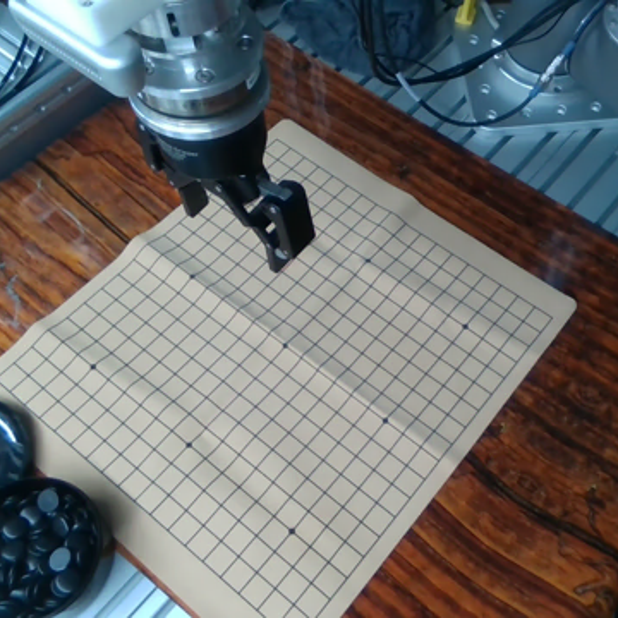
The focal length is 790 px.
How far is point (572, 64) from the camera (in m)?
0.926
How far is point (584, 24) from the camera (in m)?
0.895
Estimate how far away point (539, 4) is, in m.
0.915
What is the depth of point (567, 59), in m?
0.928
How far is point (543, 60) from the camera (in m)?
0.977
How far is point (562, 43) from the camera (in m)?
0.921
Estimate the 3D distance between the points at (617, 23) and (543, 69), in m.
0.155
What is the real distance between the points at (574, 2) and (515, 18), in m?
0.084
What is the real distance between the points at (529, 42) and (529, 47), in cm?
0.7
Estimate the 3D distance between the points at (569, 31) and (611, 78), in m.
0.077
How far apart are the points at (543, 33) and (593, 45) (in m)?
0.070
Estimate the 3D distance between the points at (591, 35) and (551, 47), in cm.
5.7
